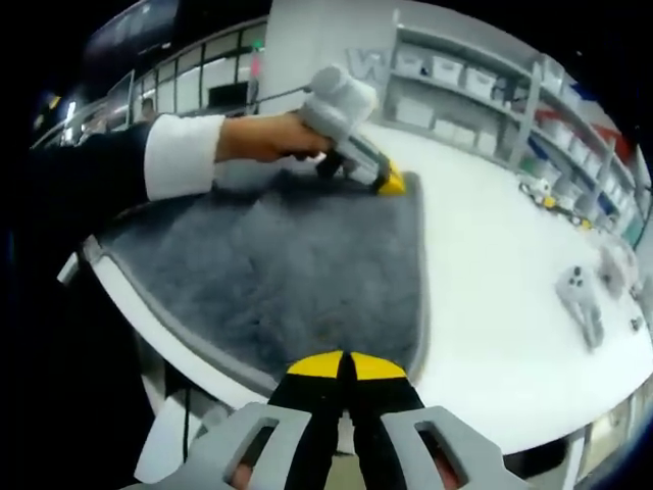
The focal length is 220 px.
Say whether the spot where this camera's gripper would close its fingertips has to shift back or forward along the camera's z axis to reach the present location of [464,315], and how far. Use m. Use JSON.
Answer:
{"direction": "forward", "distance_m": 0.023}

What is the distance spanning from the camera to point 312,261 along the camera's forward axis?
170 mm

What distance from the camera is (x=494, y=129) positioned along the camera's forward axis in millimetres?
1828

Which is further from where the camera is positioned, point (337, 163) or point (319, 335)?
point (337, 163)

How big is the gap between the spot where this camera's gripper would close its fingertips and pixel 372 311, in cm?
2.4

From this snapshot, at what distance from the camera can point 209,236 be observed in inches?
7.14

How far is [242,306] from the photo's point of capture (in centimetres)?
13.2

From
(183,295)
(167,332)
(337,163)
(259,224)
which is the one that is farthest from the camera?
(337,163)

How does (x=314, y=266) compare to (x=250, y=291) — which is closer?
(x=250, y=291)

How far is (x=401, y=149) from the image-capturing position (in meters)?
0.568

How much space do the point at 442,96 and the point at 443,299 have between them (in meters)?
2.784

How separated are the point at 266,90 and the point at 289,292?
3.020 m

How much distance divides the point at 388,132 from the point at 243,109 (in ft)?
7.871

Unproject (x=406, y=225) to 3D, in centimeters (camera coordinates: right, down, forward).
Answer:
(7.2, -3.1, 22.3)

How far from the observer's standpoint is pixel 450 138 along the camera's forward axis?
1.889 m

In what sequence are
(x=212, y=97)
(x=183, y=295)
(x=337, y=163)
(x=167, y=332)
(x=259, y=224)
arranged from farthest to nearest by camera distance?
(x=212, y=97) > (x=337, y=163) > (x=259, y=224) > (x=183, y=295) > (x=167, y=332)

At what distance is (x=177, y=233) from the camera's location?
0.589 ft

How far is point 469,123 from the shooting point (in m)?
1.923

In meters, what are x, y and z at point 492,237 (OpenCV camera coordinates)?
(0.219, -0.024, 0.255)

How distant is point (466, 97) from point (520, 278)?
2758 mm

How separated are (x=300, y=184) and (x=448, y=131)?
7.705 feet

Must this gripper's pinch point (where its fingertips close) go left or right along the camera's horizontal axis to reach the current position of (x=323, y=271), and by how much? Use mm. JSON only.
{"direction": "left", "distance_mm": 23}

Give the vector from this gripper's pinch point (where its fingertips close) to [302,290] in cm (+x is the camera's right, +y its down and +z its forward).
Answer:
(-3.7, -3.0, 2.0)

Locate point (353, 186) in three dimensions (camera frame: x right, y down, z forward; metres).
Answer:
(0.019, -0.092, 0.285)

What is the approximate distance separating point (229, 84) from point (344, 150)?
12.177ft

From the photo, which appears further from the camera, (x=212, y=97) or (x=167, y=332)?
(x=212, y=97)

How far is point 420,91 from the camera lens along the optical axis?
189.1 cm
